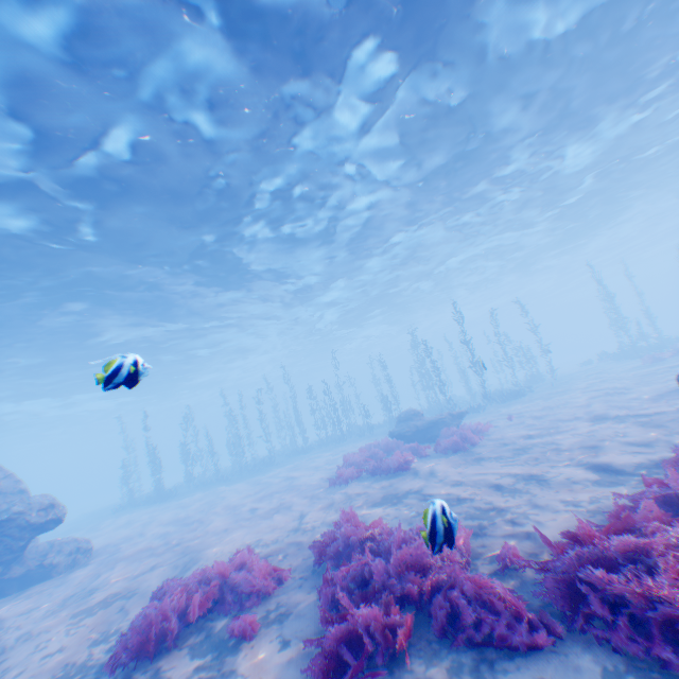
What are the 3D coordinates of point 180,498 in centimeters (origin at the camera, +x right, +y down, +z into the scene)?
(-1154, 1154, 2470)

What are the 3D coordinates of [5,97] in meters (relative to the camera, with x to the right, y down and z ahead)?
(-8.57, -6.23, 8.72)

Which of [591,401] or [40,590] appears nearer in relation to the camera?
[40,590]

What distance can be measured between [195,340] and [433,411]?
74.3 ft

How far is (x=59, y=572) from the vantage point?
1233cm

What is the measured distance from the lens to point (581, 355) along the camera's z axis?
52438 mm

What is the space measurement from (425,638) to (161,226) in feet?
54.9

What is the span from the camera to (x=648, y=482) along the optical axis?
5312mm

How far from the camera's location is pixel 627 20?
11922 mm

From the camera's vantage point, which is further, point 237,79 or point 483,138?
point 483,138

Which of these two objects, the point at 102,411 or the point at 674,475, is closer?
the point at 674,475

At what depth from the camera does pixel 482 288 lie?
150 ft

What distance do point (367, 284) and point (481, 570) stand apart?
2729 centimetres

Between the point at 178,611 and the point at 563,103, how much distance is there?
71.5 ft

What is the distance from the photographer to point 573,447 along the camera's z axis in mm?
9203

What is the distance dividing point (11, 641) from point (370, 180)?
1902 centimetres

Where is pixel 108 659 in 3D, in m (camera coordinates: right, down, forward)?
(-3.41, 4.73, 5.02)

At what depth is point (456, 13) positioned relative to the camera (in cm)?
998

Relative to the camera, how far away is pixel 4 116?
913cm

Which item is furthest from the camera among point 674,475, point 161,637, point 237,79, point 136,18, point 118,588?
point 237,79

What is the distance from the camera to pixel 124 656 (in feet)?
15.8

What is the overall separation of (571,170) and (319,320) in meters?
25.1

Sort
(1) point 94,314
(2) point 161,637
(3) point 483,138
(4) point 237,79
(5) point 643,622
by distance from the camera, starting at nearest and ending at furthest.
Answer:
(5) point 643,622, (2) point 161,637, (4) point 237,79, (3) point 483,138, (1) point 94,314
